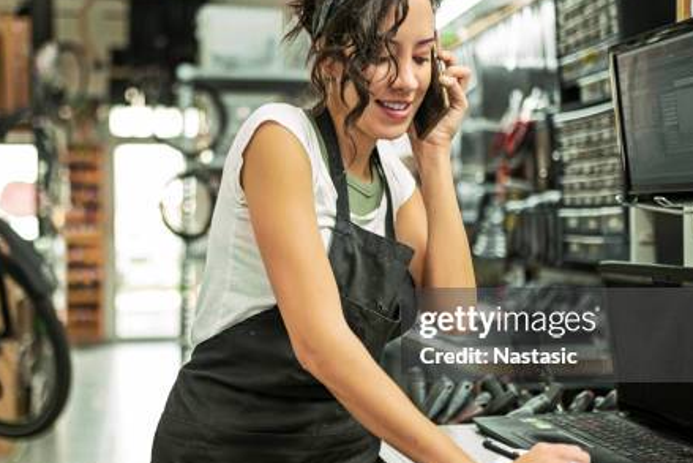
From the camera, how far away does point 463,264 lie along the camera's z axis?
4.33ft

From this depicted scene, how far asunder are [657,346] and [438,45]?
1.89ft

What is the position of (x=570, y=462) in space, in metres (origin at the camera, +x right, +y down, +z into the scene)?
(0.24, 0.25, 0.95)

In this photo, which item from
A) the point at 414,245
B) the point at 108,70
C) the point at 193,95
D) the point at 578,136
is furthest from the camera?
the point at 108,70

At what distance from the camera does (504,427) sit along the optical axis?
1.35 metres

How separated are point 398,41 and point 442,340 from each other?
0.63 meters

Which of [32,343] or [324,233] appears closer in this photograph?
[324,233]

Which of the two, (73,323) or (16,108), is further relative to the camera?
(73,323)

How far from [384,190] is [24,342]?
120 inches

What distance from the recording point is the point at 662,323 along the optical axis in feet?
4.43

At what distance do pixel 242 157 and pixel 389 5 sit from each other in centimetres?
26

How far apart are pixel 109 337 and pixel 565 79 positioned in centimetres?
750

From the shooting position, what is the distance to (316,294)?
100cm

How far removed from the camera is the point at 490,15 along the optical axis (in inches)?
176

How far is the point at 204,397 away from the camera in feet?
3.86

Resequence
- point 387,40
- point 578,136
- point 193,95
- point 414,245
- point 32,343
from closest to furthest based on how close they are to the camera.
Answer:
point 387,40 < point 414,245 < point 578,136 < point 32,343 < point 193,95

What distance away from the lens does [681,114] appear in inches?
55.7

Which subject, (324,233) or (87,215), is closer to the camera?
(324,233)

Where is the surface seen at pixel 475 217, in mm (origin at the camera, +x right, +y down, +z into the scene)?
(641, -71, 4347)

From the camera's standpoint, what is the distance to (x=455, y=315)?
1.38 m

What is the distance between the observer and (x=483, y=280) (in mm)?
3911

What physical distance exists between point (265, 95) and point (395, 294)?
489 cm

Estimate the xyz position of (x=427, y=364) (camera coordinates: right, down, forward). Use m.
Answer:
(0.16, 0.26, 1.70)
